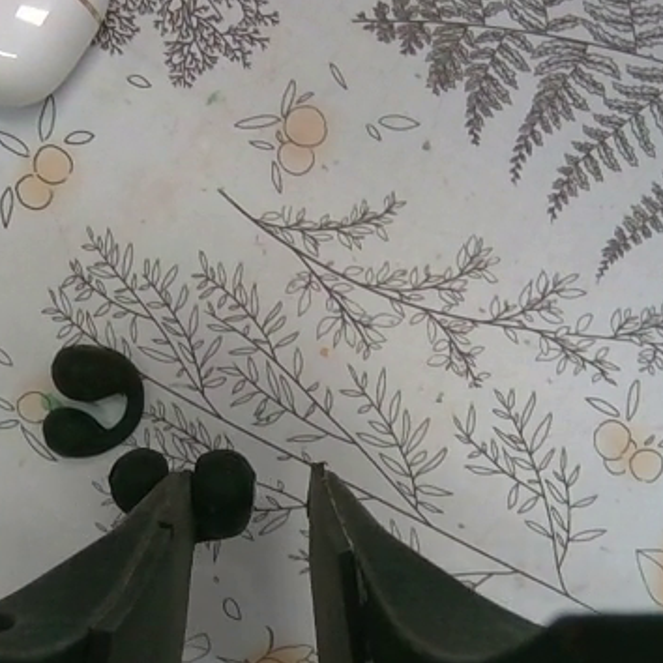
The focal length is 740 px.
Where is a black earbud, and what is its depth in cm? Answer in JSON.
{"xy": [88, 371], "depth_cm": 17.4}
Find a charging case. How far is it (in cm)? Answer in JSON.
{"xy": [0, 12], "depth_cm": 15.2}
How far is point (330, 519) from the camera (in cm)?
11.6
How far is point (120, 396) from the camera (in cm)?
17.9
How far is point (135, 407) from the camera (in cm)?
17.7
